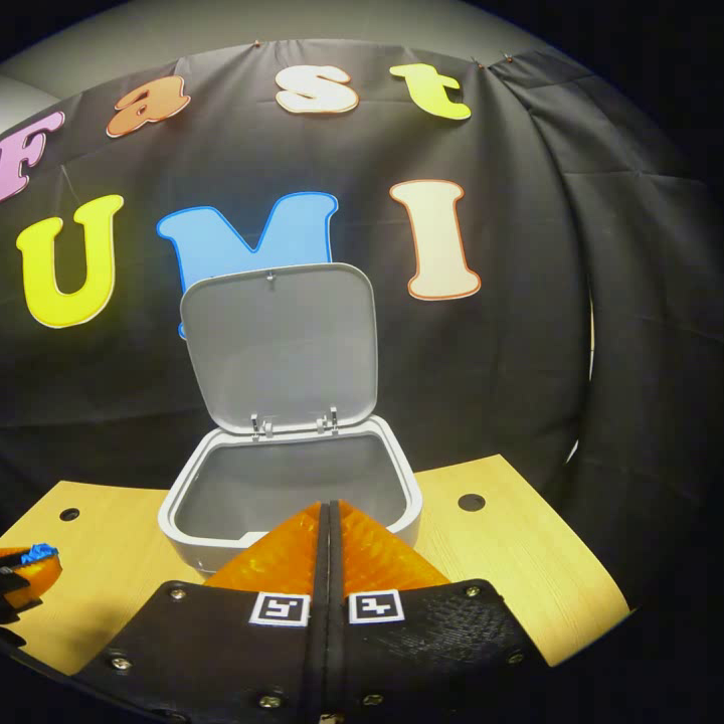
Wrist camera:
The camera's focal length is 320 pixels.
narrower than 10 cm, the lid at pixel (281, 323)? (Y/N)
N
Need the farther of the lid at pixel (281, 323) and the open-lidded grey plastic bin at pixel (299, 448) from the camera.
The open-lidded grey plastic bin
